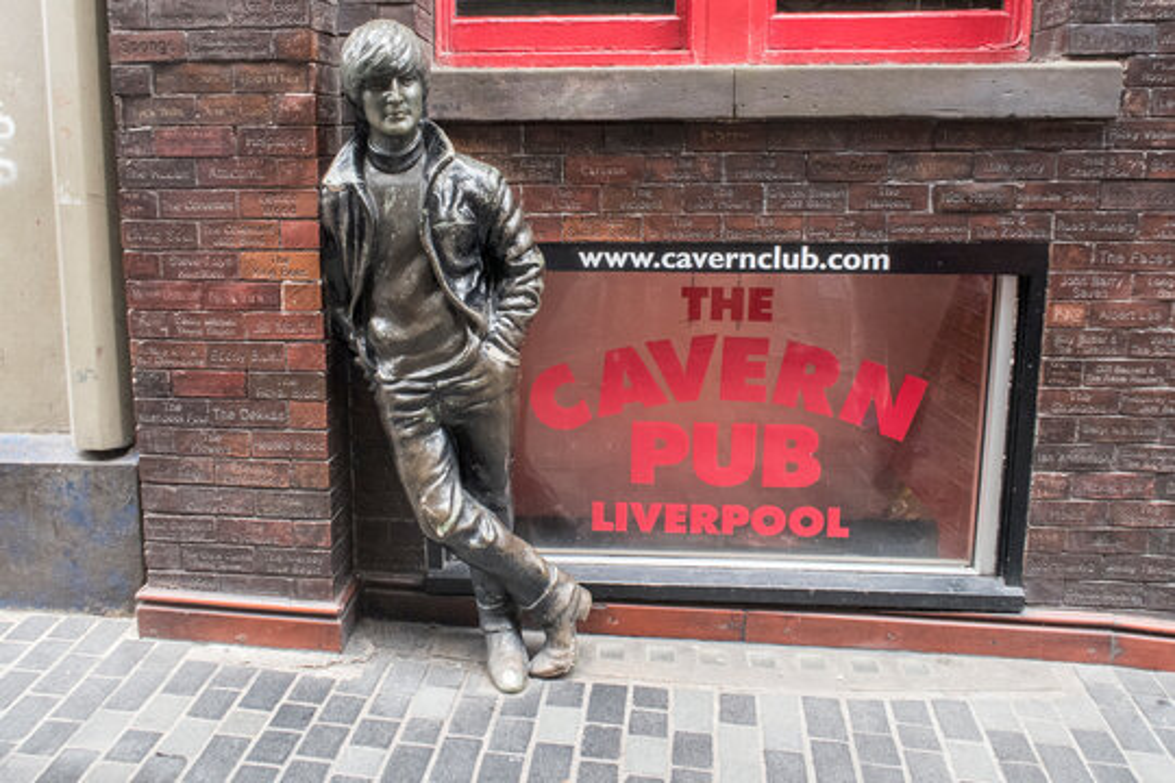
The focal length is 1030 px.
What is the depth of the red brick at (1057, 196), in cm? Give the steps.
Edge pixels: (1014, 196), (1100, 196)
True size ≈ 32.4 cm
Apparent size = 1100 − 1014 = 86 px
Distance from the camera = focal length × true size ÷ apparent size = 1030 × 32.4 ÷ 86 = 388.0 cm
